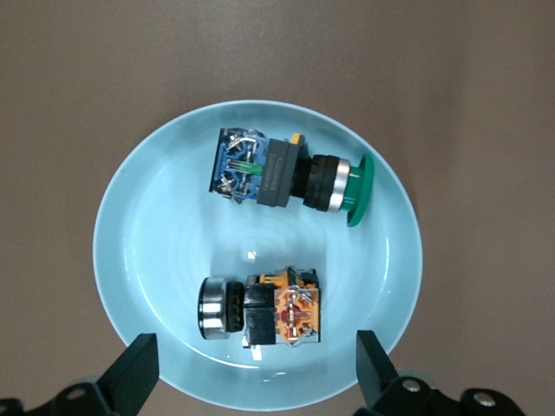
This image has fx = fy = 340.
the green cap width across (meters) = 0.012
the small orange switch camera distance (meters) = 0.180
real length of the green cap (meters) = 0.037
